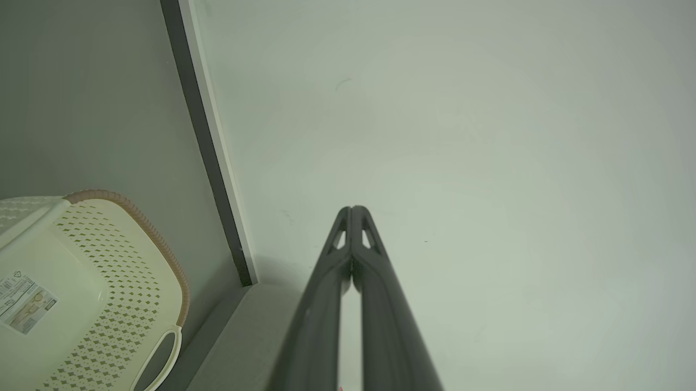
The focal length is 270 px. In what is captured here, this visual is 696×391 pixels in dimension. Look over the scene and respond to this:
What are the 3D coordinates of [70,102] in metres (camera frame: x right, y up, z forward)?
(-0.401, 0.126, 0.364)

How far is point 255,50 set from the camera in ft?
1.690

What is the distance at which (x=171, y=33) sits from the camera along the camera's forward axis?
20.26 inches

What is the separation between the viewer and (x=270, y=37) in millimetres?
499

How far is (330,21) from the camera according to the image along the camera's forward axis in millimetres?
464

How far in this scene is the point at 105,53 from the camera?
16.10 inches

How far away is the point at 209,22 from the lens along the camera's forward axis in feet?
1.647

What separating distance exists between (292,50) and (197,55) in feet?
0.715

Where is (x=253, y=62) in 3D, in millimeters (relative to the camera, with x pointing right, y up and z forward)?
(-186, 252, 524)

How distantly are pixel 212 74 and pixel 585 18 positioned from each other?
66.1 centimetres

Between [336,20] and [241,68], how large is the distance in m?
0.215

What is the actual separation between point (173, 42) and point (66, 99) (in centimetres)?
23.6

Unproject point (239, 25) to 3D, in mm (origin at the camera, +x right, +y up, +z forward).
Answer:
(-205, 313, 497)

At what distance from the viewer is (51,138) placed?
342 mm

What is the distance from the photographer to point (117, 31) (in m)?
0.424

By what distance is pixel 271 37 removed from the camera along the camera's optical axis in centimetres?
49.8

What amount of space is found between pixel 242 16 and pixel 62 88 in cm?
30.8
